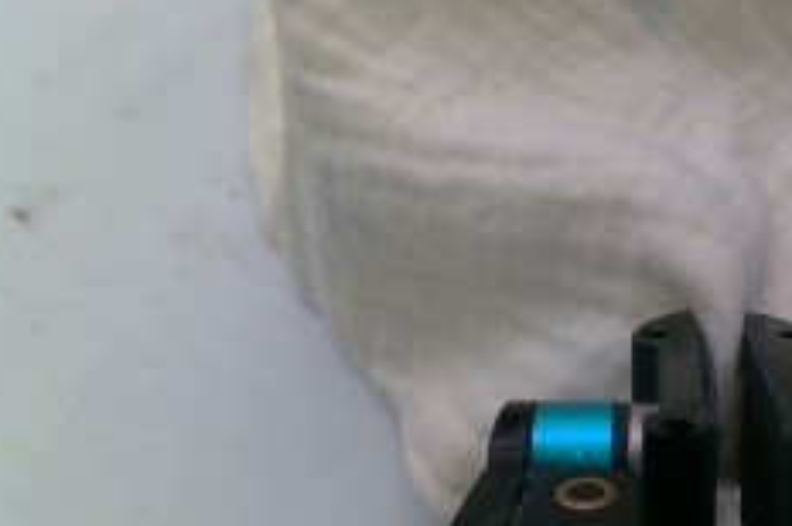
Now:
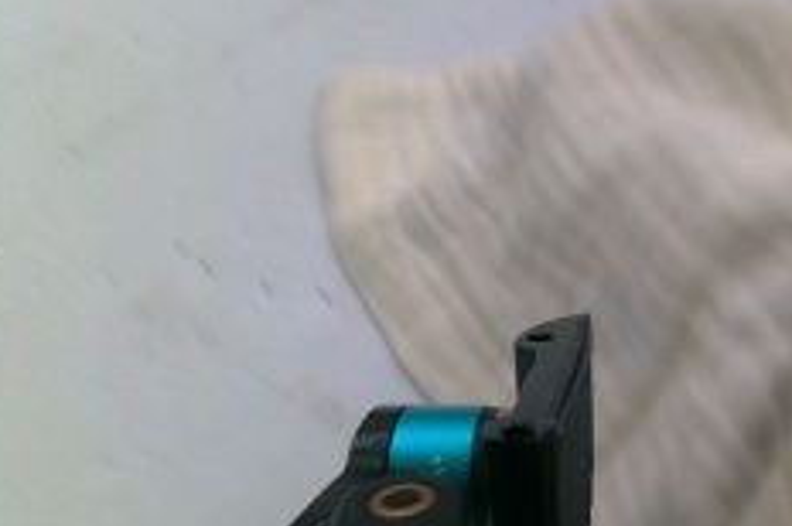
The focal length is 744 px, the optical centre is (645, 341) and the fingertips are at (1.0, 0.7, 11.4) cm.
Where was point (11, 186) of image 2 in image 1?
[76, 147]
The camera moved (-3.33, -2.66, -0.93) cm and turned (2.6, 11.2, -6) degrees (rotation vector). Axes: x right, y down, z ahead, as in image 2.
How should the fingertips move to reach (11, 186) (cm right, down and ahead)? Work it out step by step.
Same point in image 1: (76, 147)
Lens distortion: small
With the camera's turn undone = (76, 147) rotated by (-2.6, -11.2, 6) degrees = (-159, 72)
Parallax in x = -159 - 11 = -170 px
Pixels from centre = -159 - 645 = -804 px
Depth = (focal length * move right - pixels from centre * move ahead) / parallax = (744 * (-3.33) - (-804) * (-0.93)) / (-170) = (-2477.52 - 747.72) / (-170) = -3225.24 / (-170) = 19.0 cm
Right of the camera: about -16.4 cm
Down from the camera: about -4.0 cm
Offset = (right, down, depth) - fingertips = (-16.4, -4.0, 19.0) - (1.0, 0.7, 11.4) = (-17.4, -4.7, 7.6) cm
Is that point where the fingertips would close? no
